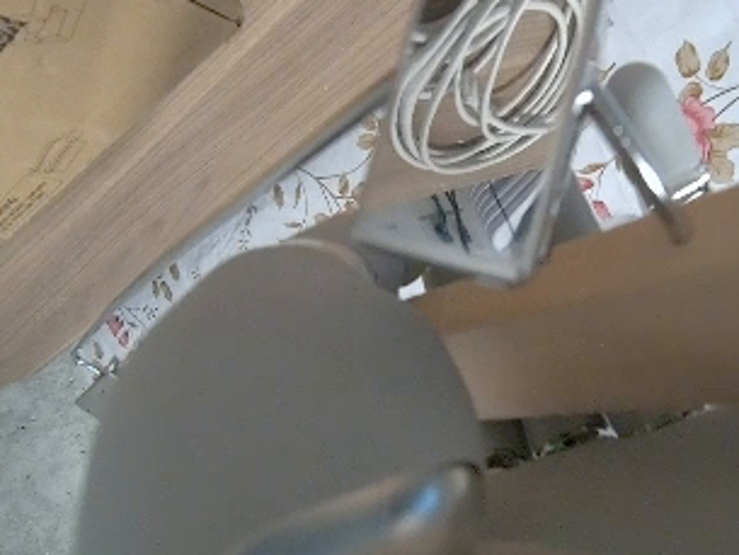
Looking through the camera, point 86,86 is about 255 mm away.
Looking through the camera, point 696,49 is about 372 mm away.
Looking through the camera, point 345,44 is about 429 mm away.
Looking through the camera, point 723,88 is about 364 mm away.
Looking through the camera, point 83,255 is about 596 mm away.
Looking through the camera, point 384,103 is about 545 mm away.
